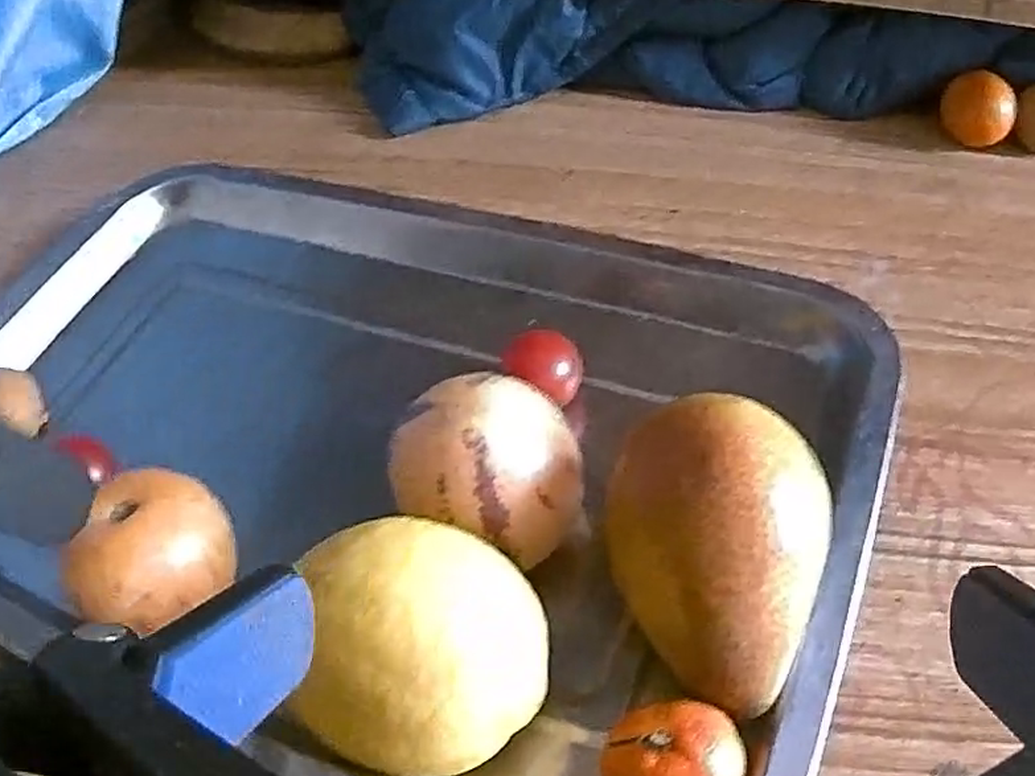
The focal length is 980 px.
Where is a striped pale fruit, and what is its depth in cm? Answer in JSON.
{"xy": [489, 465], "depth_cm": 23.6}
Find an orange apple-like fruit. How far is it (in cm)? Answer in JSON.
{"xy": [146, 545], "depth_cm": 21.6}
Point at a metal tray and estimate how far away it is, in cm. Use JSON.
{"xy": [410, 221], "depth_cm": 34.8}
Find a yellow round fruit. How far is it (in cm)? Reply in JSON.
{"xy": [423, 644], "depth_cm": 18.7}
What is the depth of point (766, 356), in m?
0.315
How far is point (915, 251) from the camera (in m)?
0.353
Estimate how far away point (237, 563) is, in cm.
25.8
